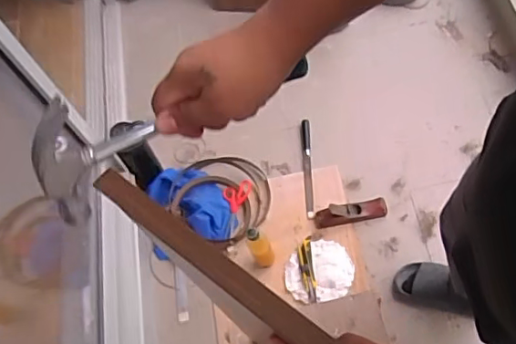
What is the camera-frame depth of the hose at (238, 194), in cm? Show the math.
Edge pixels: (177, 189), (260, 233)
Real size across the view ≈ 27.3 cm
Apparent size = √((260 − 177)² + (233 − 189)²) = 94 px
Focal length ≈ 530 px
Depth = focal length × real size / apparent size = 530 × 27.3 / 94 = 153.9 cm
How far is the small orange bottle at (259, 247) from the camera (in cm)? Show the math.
Edge pixels: (253, 232), (269, 268)
Real size across the view ≈ 10.0 cm
Apparent size = √((269 − 253)² + (268 − 232)²) = 39 px
Depth = focal length × real size / apparent size = 530 × 10.0 / 39 = 135.9 cm
